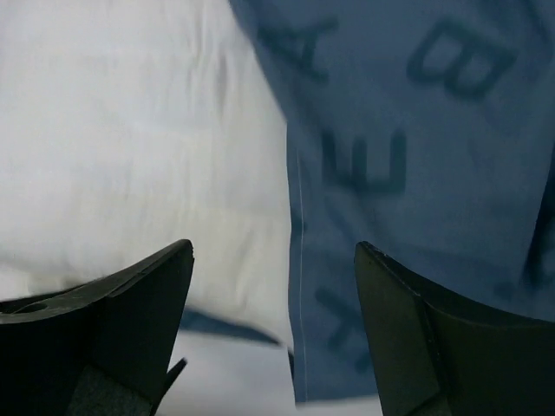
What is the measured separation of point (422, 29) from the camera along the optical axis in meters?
0.253

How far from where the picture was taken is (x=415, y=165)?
25.8 centimetres

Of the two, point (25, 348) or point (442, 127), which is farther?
point (442, 127)

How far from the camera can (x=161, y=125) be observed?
0.320 meters

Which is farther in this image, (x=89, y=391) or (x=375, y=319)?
(x=375, y=319)

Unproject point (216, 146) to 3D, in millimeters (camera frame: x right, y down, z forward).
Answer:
(-61, -55, 305)

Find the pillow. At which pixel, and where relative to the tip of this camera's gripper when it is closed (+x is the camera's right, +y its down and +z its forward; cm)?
[130, 147], offset (-14.4, -7.8, 18.1)

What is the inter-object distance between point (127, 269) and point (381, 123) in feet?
0.712

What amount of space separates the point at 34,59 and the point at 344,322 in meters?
0.407

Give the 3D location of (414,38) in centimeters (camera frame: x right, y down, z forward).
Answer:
(9.8, -12.8, 25.5)

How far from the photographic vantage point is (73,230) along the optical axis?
348 millimetres

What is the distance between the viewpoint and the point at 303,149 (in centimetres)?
27.3

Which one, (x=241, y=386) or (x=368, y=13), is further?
(x=241, y=386)

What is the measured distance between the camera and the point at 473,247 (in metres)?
0.249

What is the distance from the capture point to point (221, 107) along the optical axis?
0.993 feet

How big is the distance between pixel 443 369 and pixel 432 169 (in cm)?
21.4

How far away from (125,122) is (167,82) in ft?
0.194

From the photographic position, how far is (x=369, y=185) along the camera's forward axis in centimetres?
26.6

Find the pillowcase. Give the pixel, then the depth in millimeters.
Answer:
(408,173), 259 millimeters
